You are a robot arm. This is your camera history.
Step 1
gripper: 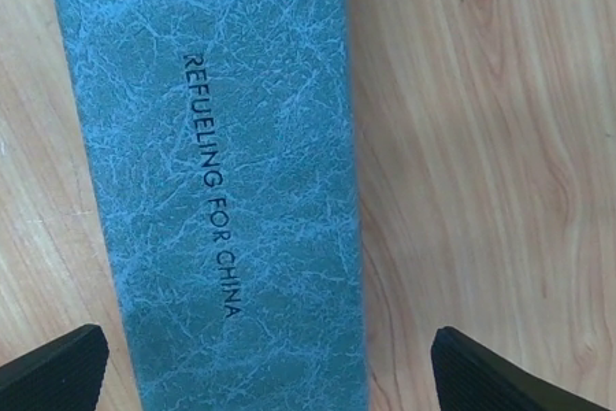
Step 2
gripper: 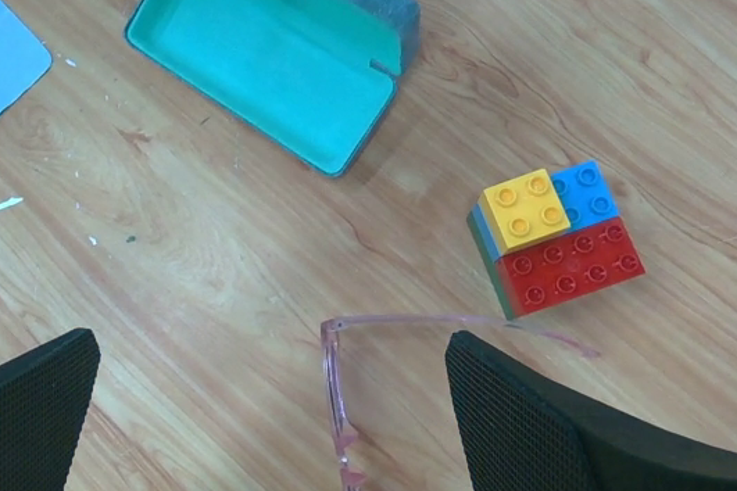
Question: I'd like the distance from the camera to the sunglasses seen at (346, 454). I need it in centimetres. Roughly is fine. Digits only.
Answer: 30

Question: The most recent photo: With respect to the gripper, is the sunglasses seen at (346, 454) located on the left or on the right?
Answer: right

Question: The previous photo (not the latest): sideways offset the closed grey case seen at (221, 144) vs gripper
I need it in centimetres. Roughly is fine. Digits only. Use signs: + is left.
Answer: +1

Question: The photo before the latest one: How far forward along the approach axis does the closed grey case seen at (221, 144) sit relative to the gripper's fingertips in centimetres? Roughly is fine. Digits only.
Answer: 3

